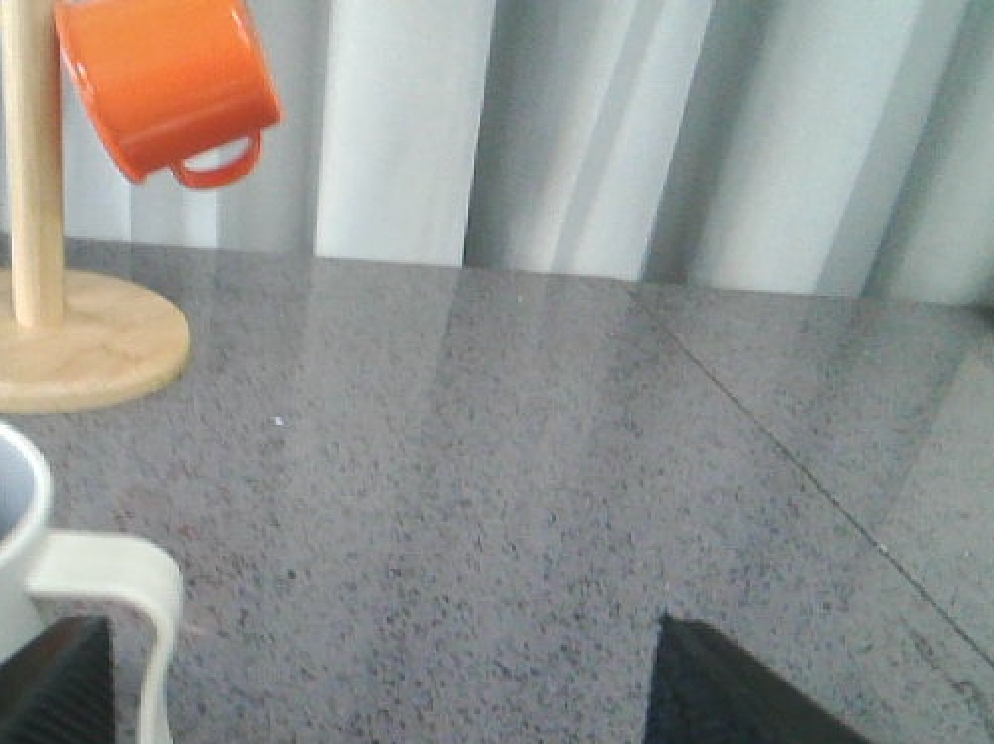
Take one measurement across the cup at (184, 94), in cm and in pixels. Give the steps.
Real size ≈ 7.3 cm
Endpoints: (80, 94), (274, 94)
Apparent size = 274 − 80 = 194 px
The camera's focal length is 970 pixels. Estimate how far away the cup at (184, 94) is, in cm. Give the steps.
Depth = focal length × real size ÷ apparent size = 970 × 7.3 ÷ 194 = 36.5 cm
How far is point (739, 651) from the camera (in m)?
0.103
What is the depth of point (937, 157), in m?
0.626
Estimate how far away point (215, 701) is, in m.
0.276
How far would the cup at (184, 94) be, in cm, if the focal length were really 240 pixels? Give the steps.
Depth = focal length × real size ÷ apparent size = 240 × 7.3 ÷ 194 = 9.0 cm
